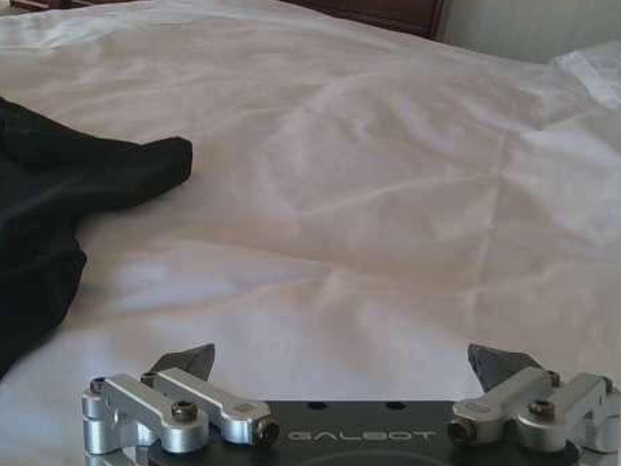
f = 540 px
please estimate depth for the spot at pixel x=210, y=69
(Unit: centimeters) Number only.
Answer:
78.7
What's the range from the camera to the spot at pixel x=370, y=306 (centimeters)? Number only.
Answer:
32.5
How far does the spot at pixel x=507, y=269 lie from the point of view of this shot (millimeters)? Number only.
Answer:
416
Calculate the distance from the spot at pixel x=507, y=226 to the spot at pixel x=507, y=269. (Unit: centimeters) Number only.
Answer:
7.3
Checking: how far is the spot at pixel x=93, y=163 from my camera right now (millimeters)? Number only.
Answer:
447
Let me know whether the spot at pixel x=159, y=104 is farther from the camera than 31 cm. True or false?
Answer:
true
